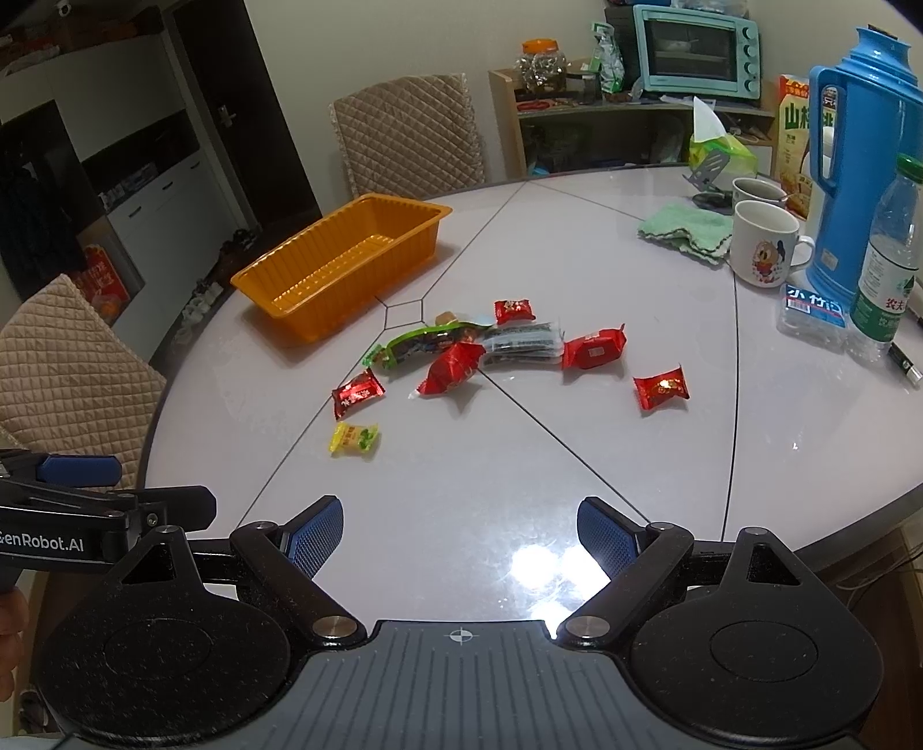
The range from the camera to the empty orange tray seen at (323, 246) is 25 in.
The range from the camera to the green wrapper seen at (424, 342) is 17 in.
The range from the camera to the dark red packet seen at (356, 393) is 16 in.
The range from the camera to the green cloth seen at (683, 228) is 19 in.
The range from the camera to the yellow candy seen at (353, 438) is 15 in.
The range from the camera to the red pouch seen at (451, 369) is 14 in.
